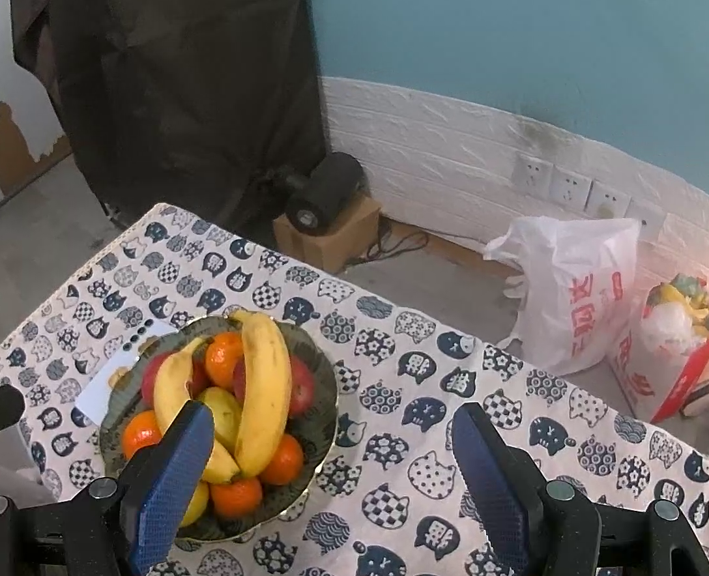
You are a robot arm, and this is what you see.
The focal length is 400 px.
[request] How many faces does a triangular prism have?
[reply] Five faces
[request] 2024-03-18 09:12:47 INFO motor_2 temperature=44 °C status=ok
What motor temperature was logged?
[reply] 44 °C
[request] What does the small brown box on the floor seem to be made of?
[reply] Cardboard
[request] Which of the surface at (x=251, y=454) or the surface at (x=623, y=328) is the shorter distance from the camera?
[reply] surface at (x=251, y=454)
[request] How far away does the cat-print tablecloth seen at (x=416, y=570) sit from the point where this was shot? Report lengths in meters. Just the number.
[reply] 0.260
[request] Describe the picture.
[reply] A bowl of fruit sits on a table with a patterned cloth, with gripper fingers in front and bags, a box and a dark drape by the walls behind.
[request] Checking: how far is the dark patterned bowl seen at (x=330, y=388) from my camera right now? Report lengths in meters. Just the number.
[reply] 0.364
[request] Estimate the real-world distance between the surface at (x=251, y=454) and the cat-print tablecloth seen at (x=416, y=570). Report lengths in meters. Just the number.
[reply] 0.164
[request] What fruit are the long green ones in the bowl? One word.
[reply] Bananas, though they're yellow.
